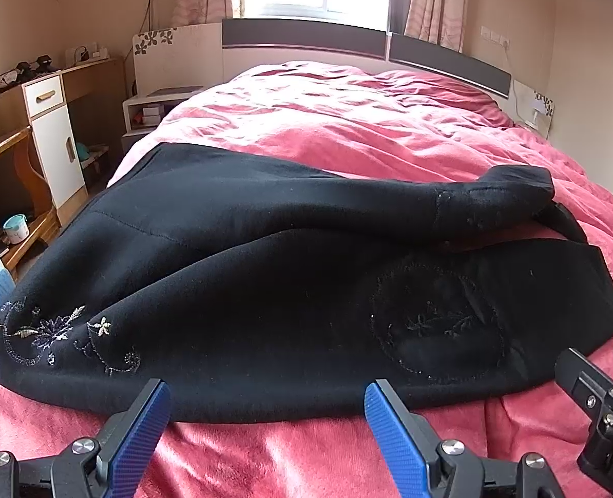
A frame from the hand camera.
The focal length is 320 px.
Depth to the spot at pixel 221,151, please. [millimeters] 428 mm
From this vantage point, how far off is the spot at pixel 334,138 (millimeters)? 477 mm
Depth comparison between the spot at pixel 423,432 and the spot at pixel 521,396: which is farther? the spot at pixel 521,396
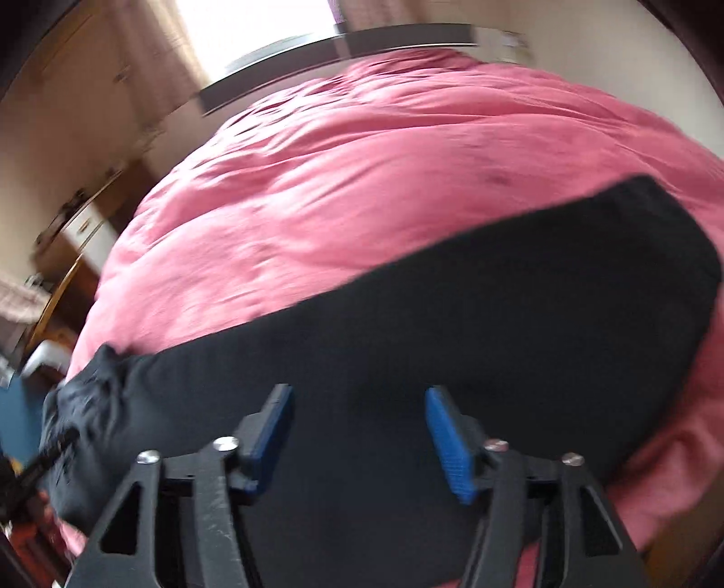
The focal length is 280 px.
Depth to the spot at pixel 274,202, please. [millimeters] 312 mm
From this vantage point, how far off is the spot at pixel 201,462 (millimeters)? 64 mm
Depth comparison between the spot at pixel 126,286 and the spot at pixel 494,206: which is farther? the spot at pixel 126,286
